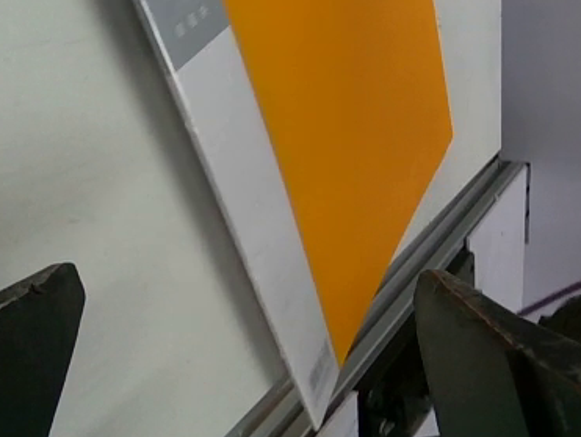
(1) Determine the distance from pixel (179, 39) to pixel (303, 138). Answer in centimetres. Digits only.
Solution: 9.6
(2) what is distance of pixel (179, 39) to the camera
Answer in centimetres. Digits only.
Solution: 19.4
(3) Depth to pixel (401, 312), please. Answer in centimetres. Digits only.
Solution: 41.7
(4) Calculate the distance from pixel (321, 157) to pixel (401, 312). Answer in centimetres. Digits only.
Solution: 16.4
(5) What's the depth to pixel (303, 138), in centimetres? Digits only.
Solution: 27.9
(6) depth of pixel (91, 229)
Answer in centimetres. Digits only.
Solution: 18.7
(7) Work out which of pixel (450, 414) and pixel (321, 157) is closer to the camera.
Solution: pixel (450, 414)
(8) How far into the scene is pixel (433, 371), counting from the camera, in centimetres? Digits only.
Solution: 13.7
